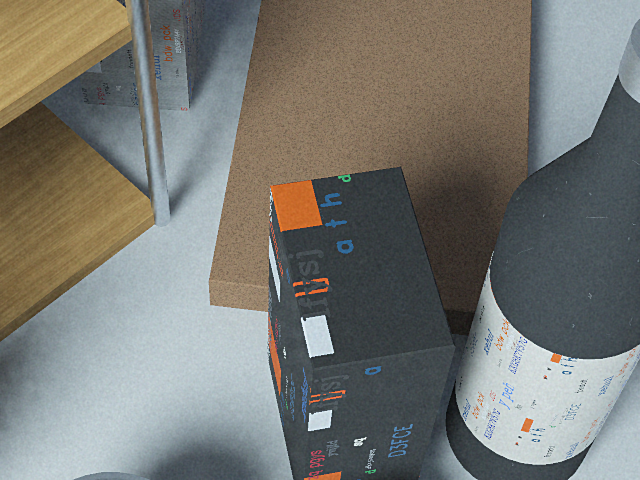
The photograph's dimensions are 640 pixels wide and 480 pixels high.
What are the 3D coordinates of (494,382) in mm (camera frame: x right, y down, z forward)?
(79, 64, 566)

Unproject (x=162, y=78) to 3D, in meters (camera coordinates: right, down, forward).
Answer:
(-0.094, -0.096, 0.744)

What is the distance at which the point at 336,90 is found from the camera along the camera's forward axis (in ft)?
2.46

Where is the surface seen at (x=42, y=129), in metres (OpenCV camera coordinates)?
(-0.165, -0.066, 0.744)

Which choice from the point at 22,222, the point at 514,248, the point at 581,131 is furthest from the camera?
the point at 581,131

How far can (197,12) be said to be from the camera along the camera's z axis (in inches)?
30.41

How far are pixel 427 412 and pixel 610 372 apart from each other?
0.08 metres

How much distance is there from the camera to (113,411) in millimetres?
658

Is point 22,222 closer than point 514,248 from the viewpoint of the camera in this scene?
No

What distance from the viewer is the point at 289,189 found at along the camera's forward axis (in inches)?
21.38

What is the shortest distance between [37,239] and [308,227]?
0.750ft

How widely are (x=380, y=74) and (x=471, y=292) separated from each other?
0.16m

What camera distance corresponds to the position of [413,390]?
532mm

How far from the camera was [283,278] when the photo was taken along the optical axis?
0.55m

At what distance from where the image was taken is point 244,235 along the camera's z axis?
69.0 centimetres

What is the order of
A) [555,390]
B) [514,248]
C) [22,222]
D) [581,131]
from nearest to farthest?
[514,248] → [555,390] → [22,222] → [581,131]

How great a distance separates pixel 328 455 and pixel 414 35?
0.31 meters

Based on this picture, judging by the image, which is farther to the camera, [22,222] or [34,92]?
[22,222]

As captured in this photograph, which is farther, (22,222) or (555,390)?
(22,222)

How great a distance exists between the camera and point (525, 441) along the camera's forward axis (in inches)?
23.22

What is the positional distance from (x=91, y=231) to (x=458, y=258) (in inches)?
8.13

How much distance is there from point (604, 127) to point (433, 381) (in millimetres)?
141

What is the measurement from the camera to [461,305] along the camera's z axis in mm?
671
